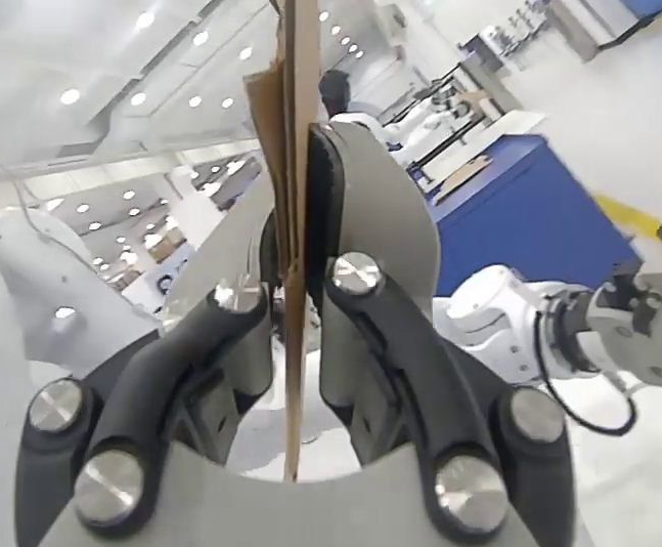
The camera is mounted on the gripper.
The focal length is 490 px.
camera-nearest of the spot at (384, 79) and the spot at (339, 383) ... spot at (339, 383)
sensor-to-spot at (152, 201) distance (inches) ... 238.8
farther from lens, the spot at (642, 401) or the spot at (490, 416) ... spot at (642, 401)
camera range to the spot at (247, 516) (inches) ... 2.5
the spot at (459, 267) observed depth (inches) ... 52.2
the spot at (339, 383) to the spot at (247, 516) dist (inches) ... 1.5
